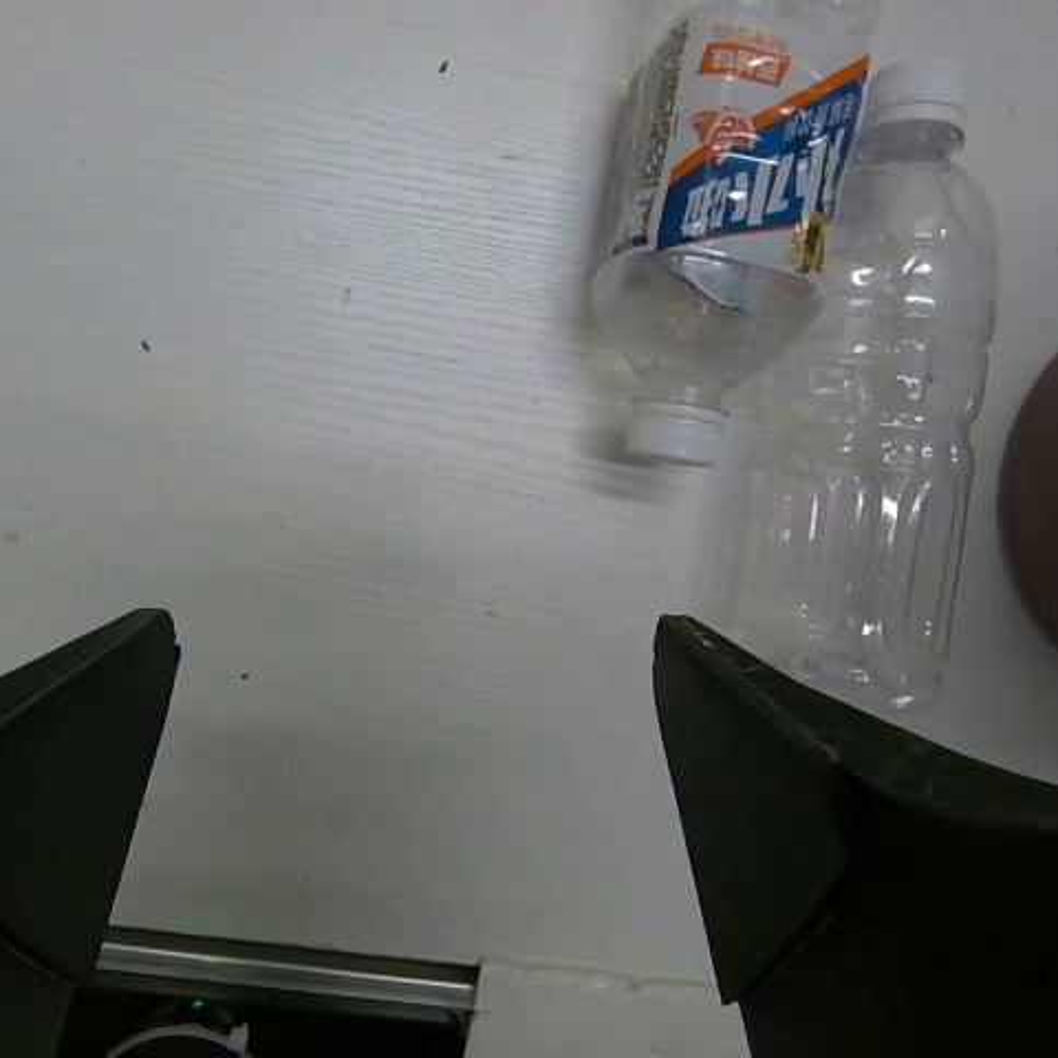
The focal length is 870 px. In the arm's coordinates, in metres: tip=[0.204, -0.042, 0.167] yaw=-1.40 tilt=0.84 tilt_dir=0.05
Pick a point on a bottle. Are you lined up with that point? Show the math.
Bottle: at (737, 120)
Spot straight below the gripper: (369, 562)
Offset right in the image ~ 0.102 m
Offset up in the image ~ 0.132 m
Image right, in the arm's axes = (cos(yaw), sin(yaw)) = (cos(-1.40), sin(-1.40)) = (0.170, -0.985)
Image up, in the arm's axes = (-sin(yaw), cos(yaw)) = (0.985, 0.170)
Move = offset right * image right + offset up * image up = 0.102 * (0.170, -0.985) + 0.132 * (0.985, 0.170) = (0.147, -0.078) m
New position = tip + move = (0.204, -0.042) + (0.147, -0.078) = (0.351, -0.120) m
Distance to move = sqrt(0.147**2 + (-0.078)**2) = 0.166 m
Lined up (within 0.02 m)? 0.166 >= 0.02, so no
